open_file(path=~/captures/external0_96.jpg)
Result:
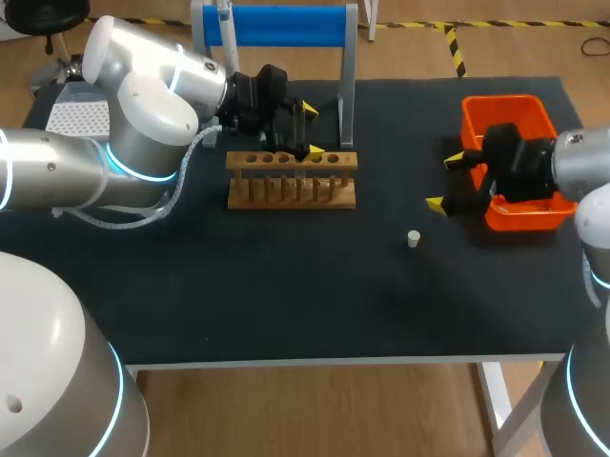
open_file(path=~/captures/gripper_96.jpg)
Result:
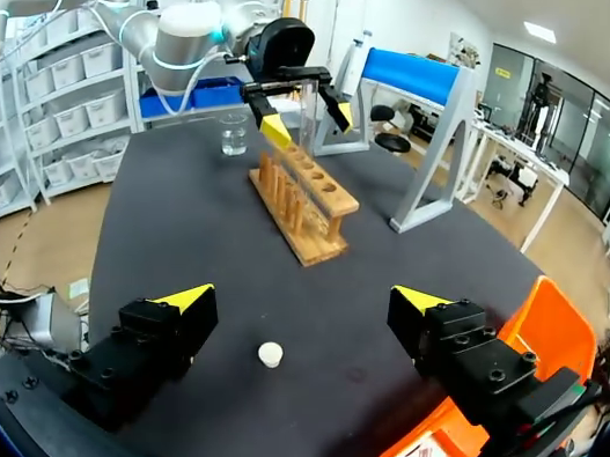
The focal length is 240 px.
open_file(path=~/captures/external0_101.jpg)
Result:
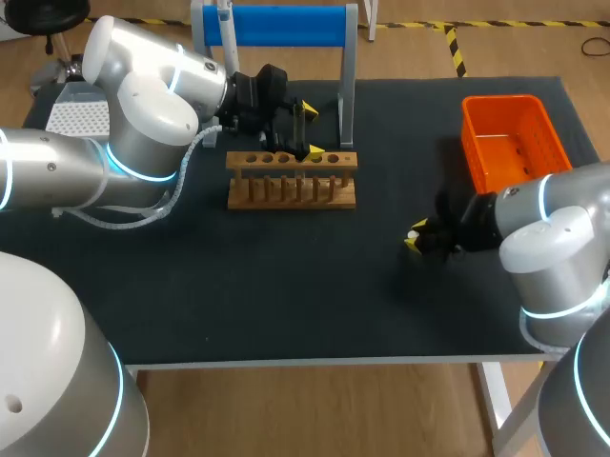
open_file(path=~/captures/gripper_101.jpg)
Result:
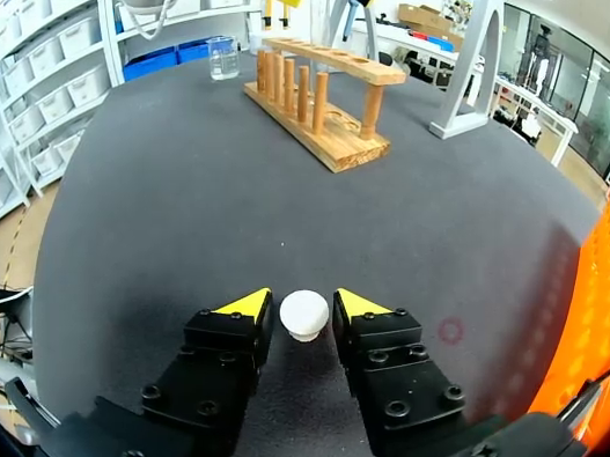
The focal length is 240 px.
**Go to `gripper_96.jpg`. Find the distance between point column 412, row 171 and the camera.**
0.544 m

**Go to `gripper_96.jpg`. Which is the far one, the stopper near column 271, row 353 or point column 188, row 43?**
point column 188, row 43

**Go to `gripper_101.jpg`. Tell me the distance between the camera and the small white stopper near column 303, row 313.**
0.103 m

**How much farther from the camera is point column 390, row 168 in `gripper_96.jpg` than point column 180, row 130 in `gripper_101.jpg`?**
0.287 m

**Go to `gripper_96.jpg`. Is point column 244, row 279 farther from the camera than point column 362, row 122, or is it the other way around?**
point column 362, row 122

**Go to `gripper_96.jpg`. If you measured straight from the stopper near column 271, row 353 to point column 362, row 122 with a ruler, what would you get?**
0.554 m

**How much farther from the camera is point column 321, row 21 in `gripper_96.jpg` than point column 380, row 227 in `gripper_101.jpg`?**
1.736 m

